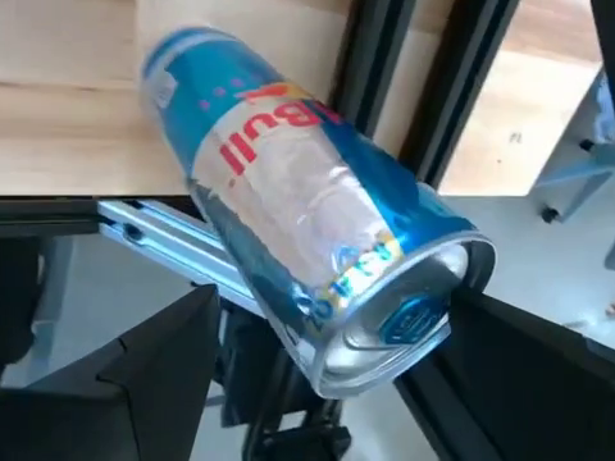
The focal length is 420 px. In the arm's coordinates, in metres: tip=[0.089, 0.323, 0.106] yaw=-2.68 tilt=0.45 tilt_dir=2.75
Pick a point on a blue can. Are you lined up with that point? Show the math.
Blue can: pixel (310, 282)
Spot straight below the gripper: (345, 302)
Offset right in the picture ≈ -0.014 m
Offset up in the picture ≈ 0.021 m
Picture right, in the arm's axes = (cos(yaw), sin(yaw)) = (cos(-2.68), sin(-2.68)) = (-0.895, -0.445)
Picture up, in the arm's axes = (-sin(yaw), cos(yaw)) = (0.445, -0.895)
Move = offset right · picture right + offset up · picture up = -0.014 · (-0.895, -0.445) + 0.021 · (0.445, -0.895) = (0.022, -0.013) m
New position = tip + move = (0.089, 0.323) + (0.022, -0.013) = (0.111, 0.310) m
Distance to move = √(0.022² + (-0.013)²) = 0.026 m
Lined up (within 0.02 m)? 0.026 ≥ 0.02, so no
